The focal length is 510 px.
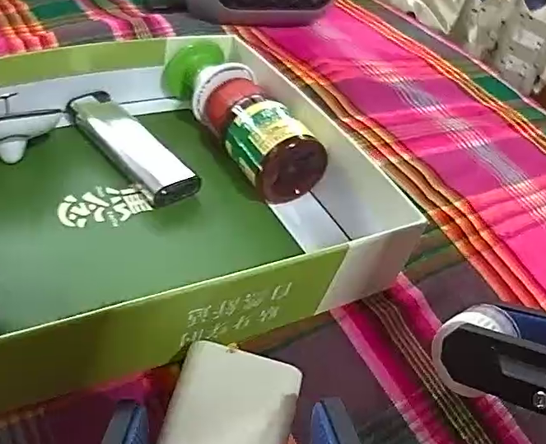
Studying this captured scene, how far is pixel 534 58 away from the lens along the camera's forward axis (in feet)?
2.68

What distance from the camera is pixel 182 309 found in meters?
0.12

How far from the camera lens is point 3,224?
0.16m

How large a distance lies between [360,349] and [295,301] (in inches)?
1.23

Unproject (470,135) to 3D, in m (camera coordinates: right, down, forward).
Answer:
(0.119, -0.054, 0.288)

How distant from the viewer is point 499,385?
0.12m

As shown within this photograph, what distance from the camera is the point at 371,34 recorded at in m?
0.38

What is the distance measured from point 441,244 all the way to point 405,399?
0.262 ft

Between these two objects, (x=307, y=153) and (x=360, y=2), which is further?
(x=360, y=2)

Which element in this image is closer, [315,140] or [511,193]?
[315,140]

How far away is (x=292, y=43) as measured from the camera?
0.33 meters

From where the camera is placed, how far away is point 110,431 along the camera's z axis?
96 millimetres

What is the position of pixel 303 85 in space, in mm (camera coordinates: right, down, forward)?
(18, -79, 284)

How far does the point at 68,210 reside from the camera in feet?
0.57

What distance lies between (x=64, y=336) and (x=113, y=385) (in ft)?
0.12

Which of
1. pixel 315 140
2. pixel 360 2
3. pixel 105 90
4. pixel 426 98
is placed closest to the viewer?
pixel 315 140

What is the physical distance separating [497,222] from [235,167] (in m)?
0.13

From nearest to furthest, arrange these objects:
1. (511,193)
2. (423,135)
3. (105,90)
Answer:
(105,90)
(511,193)
(423,135)

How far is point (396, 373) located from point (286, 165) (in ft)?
0.28

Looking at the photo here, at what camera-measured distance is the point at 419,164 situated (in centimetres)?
25.2

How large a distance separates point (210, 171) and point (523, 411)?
0.505ft

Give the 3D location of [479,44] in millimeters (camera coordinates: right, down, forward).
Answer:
(307, -266, 677)

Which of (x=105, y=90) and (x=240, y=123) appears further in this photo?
(x=105, y=90)
